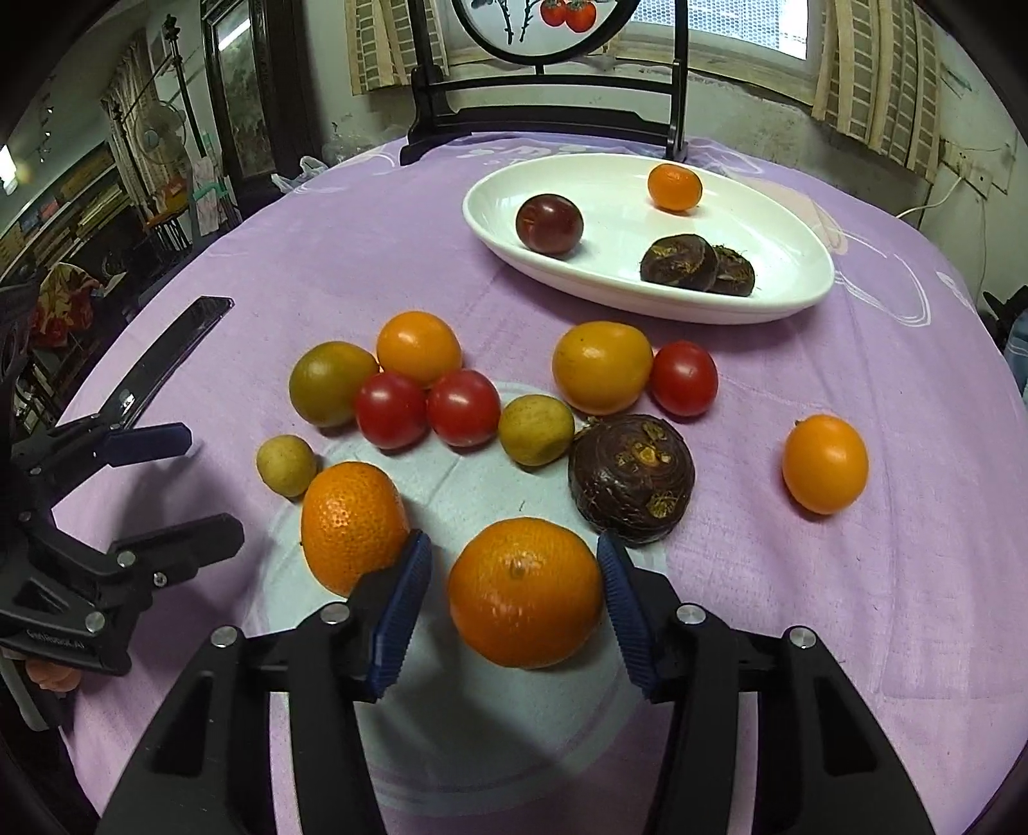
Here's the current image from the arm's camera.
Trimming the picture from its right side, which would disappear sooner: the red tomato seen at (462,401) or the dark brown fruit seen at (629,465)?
the dark brown fruit
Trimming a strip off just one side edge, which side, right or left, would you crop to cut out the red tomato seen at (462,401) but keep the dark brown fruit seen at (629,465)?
left
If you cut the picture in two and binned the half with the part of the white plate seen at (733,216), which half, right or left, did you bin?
right
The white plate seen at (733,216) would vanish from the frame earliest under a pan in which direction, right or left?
left
